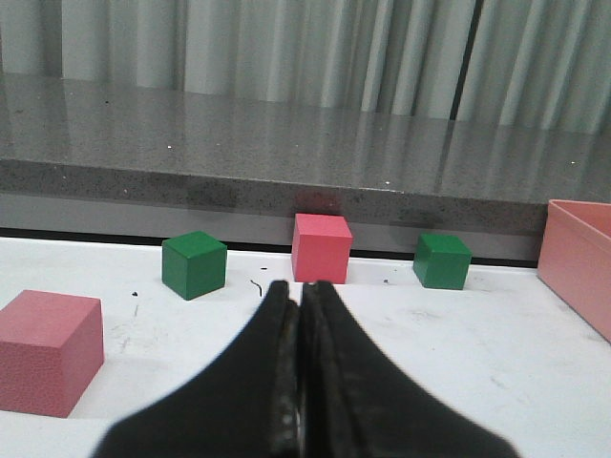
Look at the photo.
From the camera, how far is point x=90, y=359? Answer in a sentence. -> Point x=90, y=359 lies at roughly 35.0 cm from the camera.
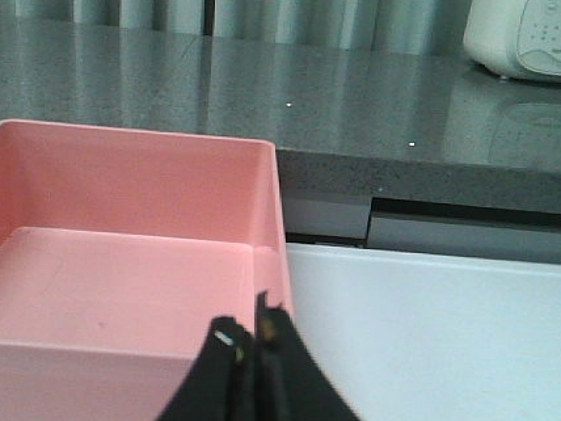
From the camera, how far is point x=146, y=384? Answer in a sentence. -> Point x=146, y=384 lies at roughly 28.3 cm from the camera.
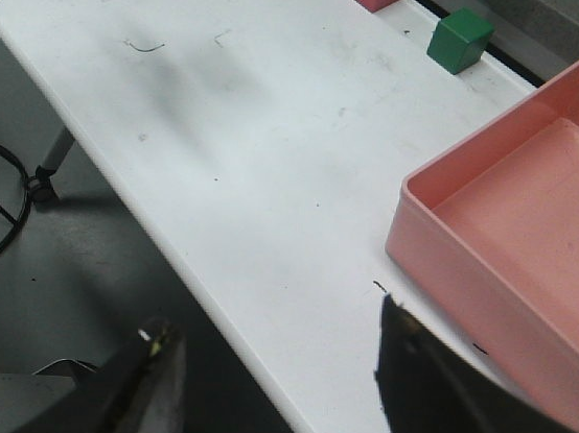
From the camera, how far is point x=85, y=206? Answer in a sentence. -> Point x=85, y=206 lies at roughly 131.5 cm from the camera.
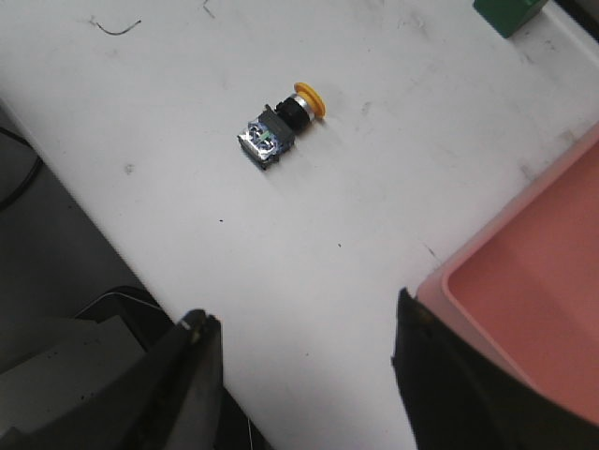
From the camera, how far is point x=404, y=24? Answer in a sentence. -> Point x=404, y=24 lies at roughly 45.3 cm from the camera.
